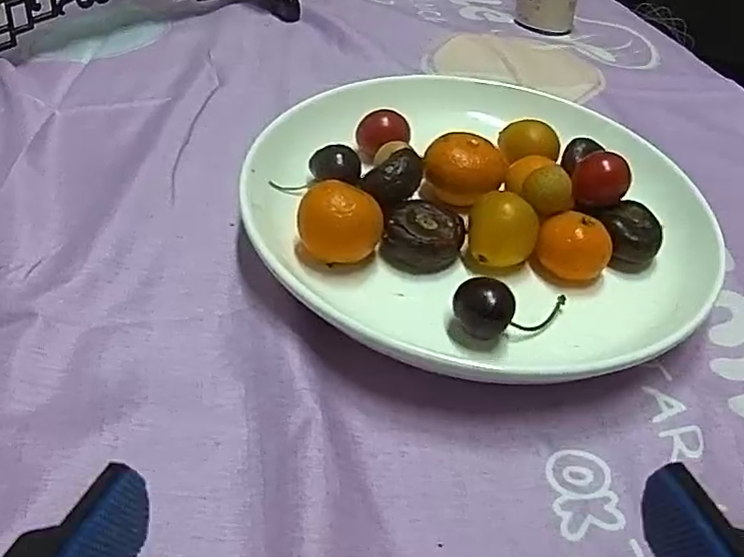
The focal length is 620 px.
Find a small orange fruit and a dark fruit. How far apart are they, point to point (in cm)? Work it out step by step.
Small orange fruit: at (340, 219), depth ≈ 27.4 cm
Dark fruit: at (422, 238), depth ≈ 29.1 cm
Offset across the image ≈ 3.9 cm
Depth offset = 29.1 - 27.4 = 1.7 cm
Total distance = √(offset across the image² + depth offset²) = √(3.9² + 1.7²) = 4.3 cm
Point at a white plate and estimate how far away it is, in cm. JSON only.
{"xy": [617, 322], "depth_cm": 28.3}
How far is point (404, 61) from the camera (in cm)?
50.8
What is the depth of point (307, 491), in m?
0.21
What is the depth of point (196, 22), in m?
0.57
